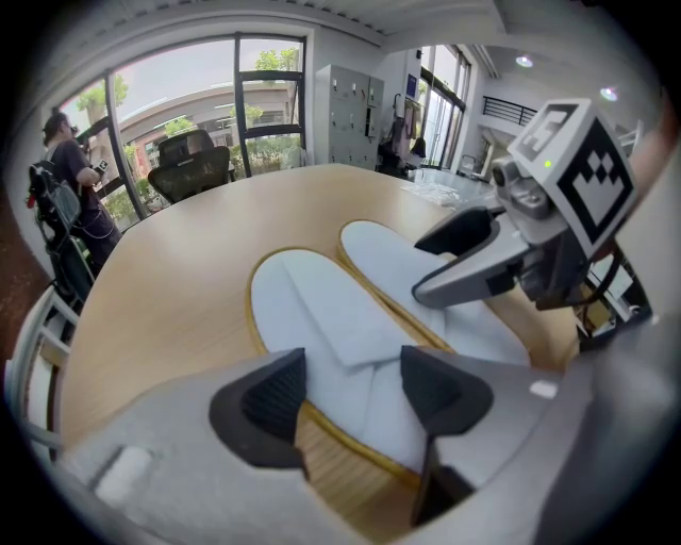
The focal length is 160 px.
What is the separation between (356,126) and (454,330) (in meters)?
2.504

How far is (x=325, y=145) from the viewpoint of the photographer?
67.97 inches

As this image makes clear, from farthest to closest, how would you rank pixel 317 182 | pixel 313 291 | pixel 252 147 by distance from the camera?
1. pixel 252 147
2. pixel 317 182
3. pixel 313 291

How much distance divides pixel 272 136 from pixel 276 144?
0.398 ft

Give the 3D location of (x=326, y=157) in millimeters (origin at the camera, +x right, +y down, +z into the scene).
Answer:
(-276, -1474, 1813)

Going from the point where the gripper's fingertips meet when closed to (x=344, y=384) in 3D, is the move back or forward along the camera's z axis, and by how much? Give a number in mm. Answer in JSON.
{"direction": "back", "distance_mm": 26}

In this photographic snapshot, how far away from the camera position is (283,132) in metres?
1.802

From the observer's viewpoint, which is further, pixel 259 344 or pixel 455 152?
pixel 455 152

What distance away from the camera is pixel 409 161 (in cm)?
282.0

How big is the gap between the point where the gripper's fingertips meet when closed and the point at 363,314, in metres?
0.022

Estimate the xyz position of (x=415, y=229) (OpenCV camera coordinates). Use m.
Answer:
(0.116, -0.069, 0.255)

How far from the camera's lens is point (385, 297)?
13.5 cm

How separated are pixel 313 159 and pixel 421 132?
3.280 m

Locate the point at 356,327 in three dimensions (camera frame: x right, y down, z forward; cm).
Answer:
(0.7, 4.0, 10.7)

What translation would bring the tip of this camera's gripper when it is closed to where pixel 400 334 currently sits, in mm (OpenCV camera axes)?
(32, -5, 1)

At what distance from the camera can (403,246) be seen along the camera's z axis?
0.194 metres

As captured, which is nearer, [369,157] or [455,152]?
[369,157]

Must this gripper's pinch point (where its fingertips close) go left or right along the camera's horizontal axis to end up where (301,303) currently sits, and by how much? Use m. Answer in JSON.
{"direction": "left", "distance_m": 0.042}

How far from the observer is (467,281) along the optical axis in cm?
9.4

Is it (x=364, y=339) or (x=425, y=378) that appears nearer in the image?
(x=425, y=378)

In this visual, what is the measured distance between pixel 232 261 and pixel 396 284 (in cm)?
19.7

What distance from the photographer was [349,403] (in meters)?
0.077

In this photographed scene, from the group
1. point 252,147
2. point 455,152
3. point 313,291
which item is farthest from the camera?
point 455,152

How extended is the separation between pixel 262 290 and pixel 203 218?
1.067 feet

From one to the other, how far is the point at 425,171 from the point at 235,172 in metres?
4.443

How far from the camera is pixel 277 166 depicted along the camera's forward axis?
2117 millimetres

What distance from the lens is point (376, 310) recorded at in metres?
0.119
